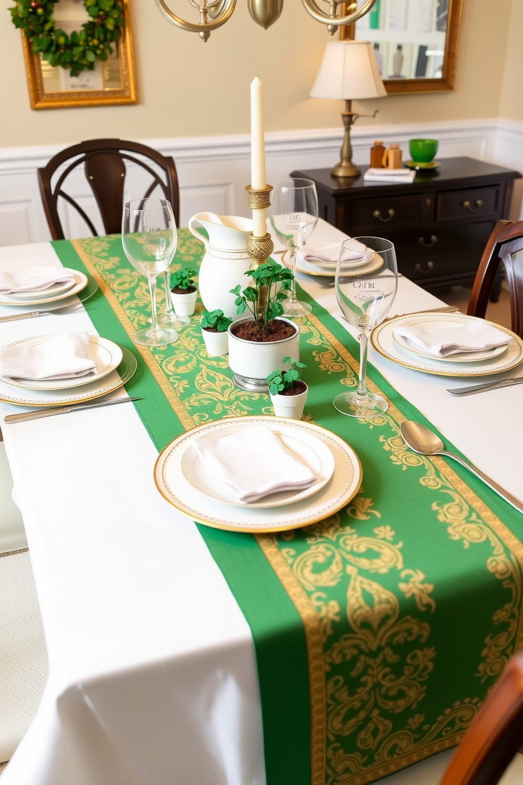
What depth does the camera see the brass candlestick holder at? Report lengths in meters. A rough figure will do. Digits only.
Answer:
1.9
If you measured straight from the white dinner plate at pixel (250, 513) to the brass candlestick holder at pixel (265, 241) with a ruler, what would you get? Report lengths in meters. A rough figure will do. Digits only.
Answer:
0.6
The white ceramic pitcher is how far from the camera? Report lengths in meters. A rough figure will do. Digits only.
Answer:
2.0
